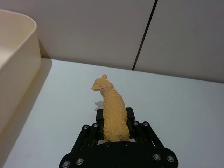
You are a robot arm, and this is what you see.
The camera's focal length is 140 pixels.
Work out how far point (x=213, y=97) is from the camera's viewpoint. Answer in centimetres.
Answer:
29.7 cm
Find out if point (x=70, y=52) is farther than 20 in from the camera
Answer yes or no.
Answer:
no
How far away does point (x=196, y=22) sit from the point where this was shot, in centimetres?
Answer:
25.5 cm
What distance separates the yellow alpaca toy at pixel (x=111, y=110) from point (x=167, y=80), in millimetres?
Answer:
196 mm
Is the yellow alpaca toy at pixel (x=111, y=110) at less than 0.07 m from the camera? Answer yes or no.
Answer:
no
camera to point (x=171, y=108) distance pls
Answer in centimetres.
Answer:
25.4 cm
